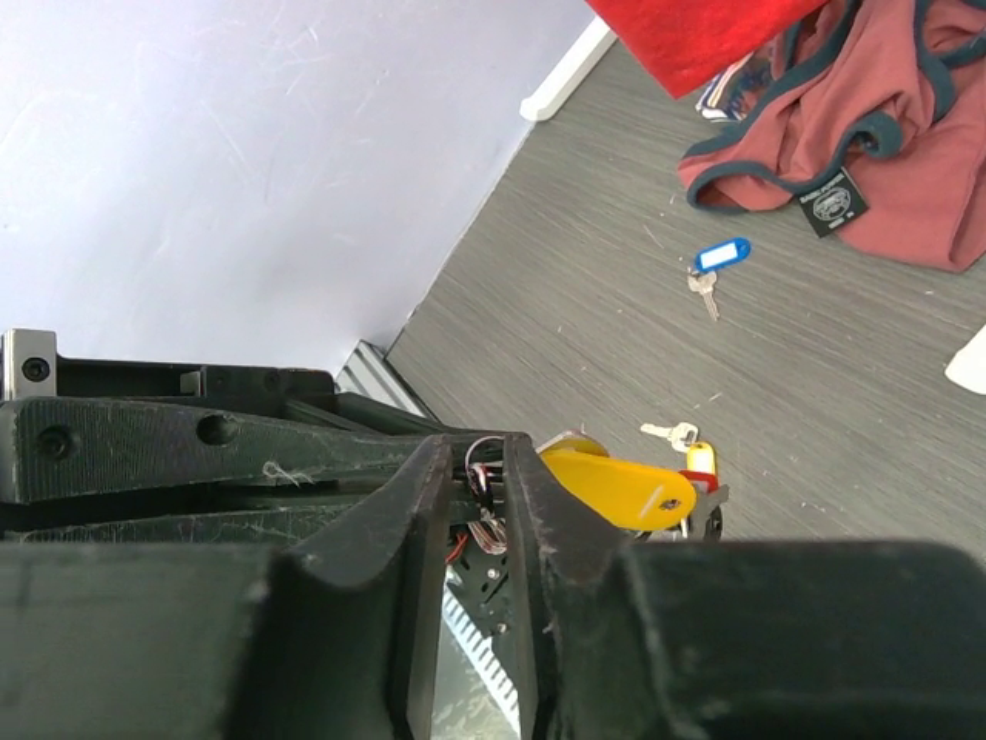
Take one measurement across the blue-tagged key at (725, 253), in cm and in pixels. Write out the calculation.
Real size ≈ 4.8 cm
Endpoints: (696, 264), (751, 245)
Size in the image = sqrt((751 - 696)^2 + (264 - 245)^2) = 58 px
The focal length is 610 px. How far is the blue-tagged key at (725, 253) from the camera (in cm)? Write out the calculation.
Depth = focal length * real size / size in the image = 610 * 4.8 / 58 = 50.5 cm
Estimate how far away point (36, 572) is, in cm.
3.4
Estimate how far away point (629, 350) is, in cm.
56.7
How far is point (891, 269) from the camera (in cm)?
43.9
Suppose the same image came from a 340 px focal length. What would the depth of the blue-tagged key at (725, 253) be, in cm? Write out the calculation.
Depth = focal length * real size / size in the image = 340 * 4.8 / 58 = 28.1 cm
